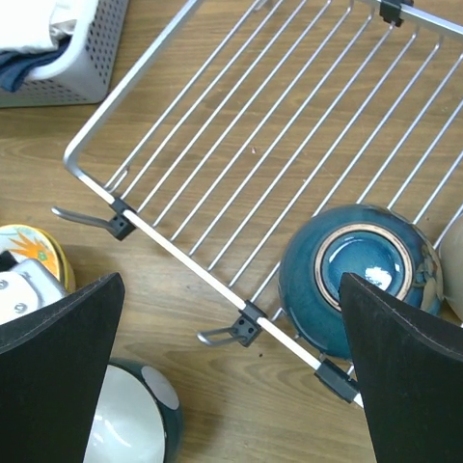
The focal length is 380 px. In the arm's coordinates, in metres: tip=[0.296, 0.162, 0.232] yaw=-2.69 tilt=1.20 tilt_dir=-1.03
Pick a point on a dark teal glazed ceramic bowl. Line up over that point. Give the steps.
Dark teal glazed ceramic bowl: pixel (363, 240)
Going straight down, the gripper lands at: (292, 326)
Error right in the picture ≈ 0.061 m
Error up in the picture ≈ 0.043 m
Picture right, in the arm's axes = (cos(yaw), sin(yaw)) = (cos(-2.69), sin(-2.69)) = (-0.900, -0.436)
Picture up, in the arm's axes = (-sin(yaw), cos(yaw)) = (0.436, -0.900)
Move = error right × picture right + error up × picture up = 0.061 × (-0.900, -0.436) + 0.043 × (0.436, -0.900) = (-0.036, -0.065) m
Target = tip + move = (0.296, 0.162) + (-0.036, -0.065) = (0.260, 0.097) m
Distance to move = √((-0.036)² + (-0.065)²) = 0.074 m
Lined up before the move (within 0.02 m)? 0.074 ≥ 0.02, so no
